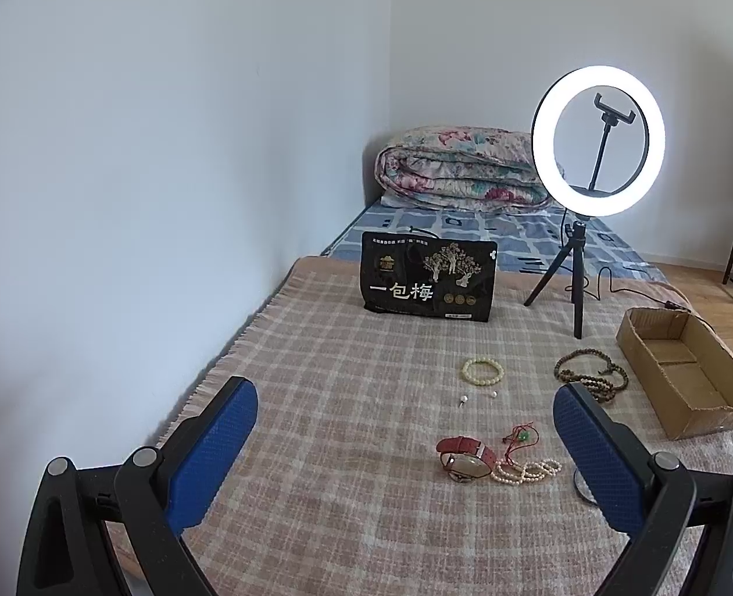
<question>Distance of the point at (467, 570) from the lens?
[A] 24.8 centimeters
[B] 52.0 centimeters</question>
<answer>A</answer>
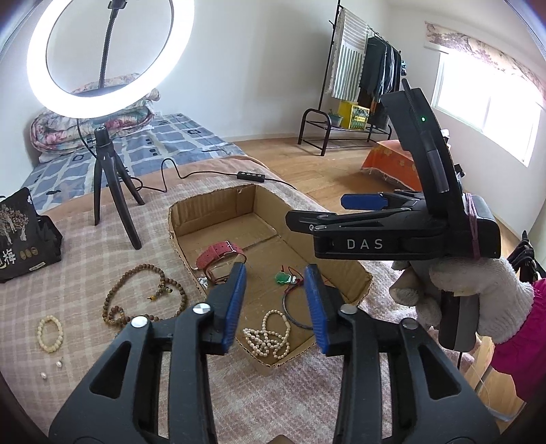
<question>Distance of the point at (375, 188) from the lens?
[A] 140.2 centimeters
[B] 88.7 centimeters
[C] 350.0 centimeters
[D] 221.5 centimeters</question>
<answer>A</answer>
